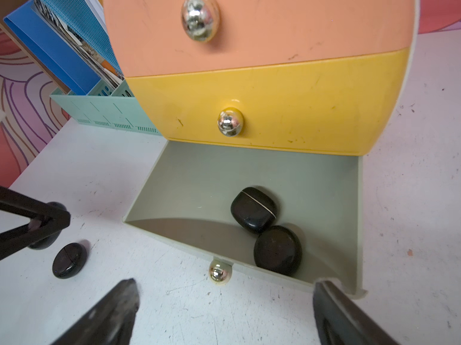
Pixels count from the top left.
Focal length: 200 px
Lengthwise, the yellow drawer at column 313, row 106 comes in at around 22.0 cm.
